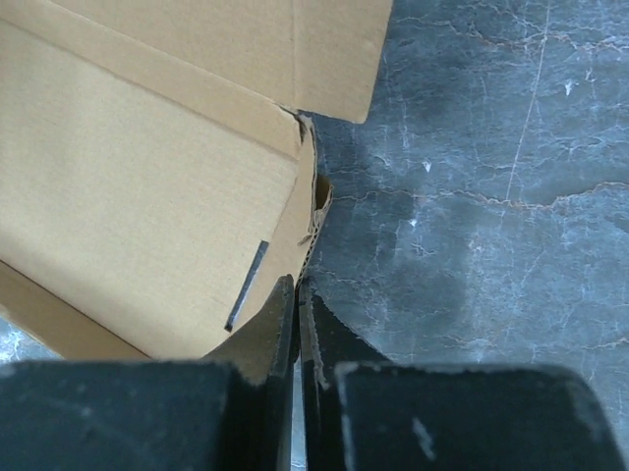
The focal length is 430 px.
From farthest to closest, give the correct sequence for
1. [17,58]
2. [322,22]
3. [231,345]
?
[17,58] > [322,22] > [231,345]

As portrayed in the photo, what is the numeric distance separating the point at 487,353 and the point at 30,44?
263 mm

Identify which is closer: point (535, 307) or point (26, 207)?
point (535, 307)

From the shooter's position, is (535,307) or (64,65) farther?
(64,65)

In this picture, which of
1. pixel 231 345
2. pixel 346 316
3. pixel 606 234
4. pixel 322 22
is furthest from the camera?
pixel 346 316

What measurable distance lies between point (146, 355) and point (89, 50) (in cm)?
15.5

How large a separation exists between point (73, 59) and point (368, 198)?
16.0cm

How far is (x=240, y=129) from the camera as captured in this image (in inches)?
7.31

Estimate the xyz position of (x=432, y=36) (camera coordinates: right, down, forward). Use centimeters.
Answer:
(4.7, -8.0, 17.1)

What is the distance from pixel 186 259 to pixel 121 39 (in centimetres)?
10.3

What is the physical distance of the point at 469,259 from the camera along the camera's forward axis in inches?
6.94

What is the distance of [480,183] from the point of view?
6.78 inches

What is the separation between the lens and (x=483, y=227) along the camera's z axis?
17.4 cm

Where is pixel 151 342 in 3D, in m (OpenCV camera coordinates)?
(-0.086, 0.057, 0.220)

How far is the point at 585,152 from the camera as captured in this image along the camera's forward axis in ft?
0.530

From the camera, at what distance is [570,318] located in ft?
0.553

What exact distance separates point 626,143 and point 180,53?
0.164 meters

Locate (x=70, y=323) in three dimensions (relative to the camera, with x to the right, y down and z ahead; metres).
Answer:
(-0.131, 0.047, 0.223)

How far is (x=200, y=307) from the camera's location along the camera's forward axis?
8.21 inches

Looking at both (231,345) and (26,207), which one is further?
(26,207)

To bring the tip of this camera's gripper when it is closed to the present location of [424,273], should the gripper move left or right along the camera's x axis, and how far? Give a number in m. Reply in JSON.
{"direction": "right", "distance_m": 0.053}

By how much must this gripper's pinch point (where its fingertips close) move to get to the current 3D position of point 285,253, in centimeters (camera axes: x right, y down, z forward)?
(-0.6, -0.9, 3.5)

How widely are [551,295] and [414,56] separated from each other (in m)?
0.111

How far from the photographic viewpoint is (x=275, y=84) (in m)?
0.134

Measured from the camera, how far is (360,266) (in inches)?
7.43

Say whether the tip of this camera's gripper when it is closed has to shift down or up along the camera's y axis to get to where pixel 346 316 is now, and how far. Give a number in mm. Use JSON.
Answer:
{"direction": "down", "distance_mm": 19}

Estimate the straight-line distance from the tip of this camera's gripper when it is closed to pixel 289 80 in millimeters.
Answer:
68
